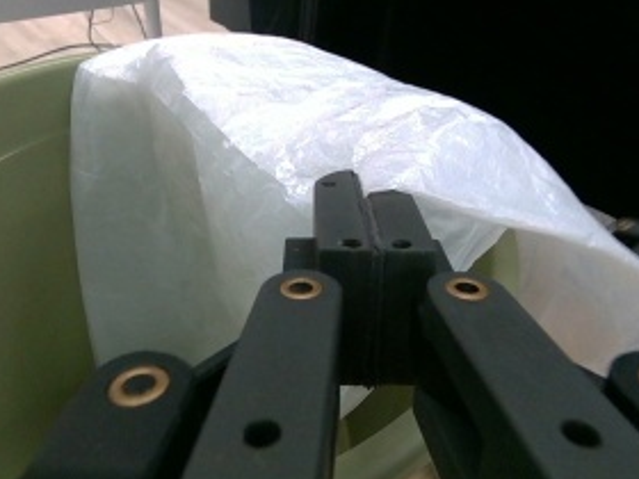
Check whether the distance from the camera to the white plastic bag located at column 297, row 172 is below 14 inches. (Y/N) Y.
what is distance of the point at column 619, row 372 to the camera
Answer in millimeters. Around 60 millimeters.
